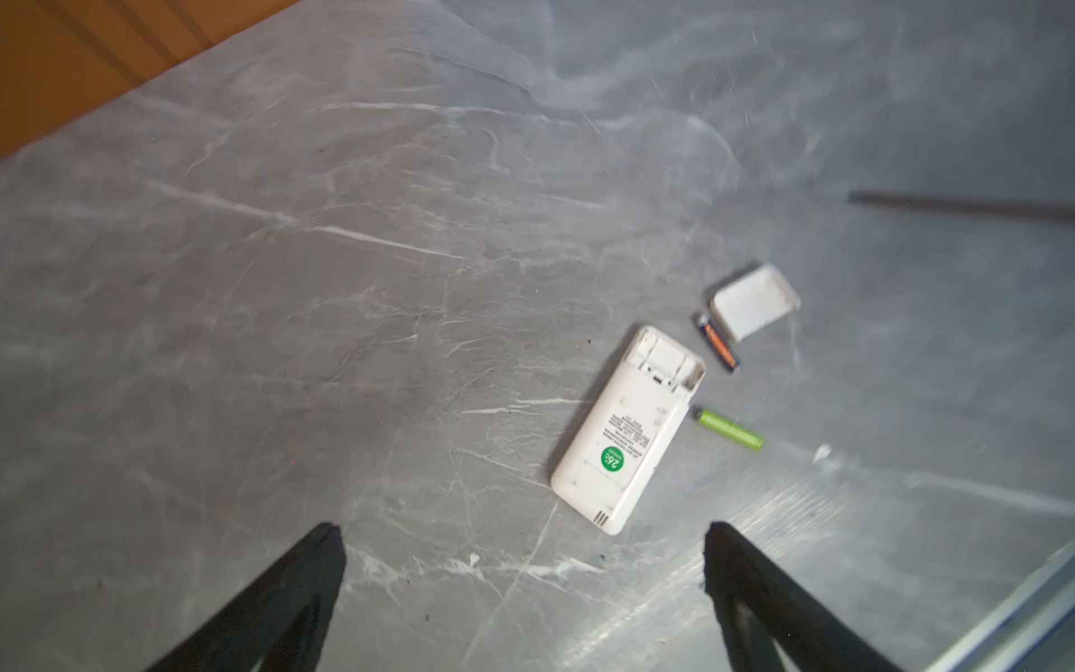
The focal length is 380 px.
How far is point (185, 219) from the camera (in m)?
0.326
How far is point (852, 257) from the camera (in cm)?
29.2
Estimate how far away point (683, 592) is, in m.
0.244
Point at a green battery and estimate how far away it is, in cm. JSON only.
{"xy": [711, 421], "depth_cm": 25.9}
